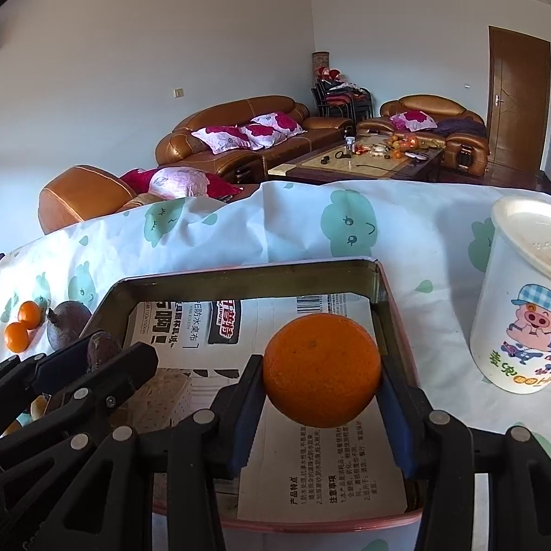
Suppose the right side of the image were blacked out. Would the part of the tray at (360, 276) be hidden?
yes
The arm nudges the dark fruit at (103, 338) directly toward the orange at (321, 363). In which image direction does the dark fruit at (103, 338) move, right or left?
right
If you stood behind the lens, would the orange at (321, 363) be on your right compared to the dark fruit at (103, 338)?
yes
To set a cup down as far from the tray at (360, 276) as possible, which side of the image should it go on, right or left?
left
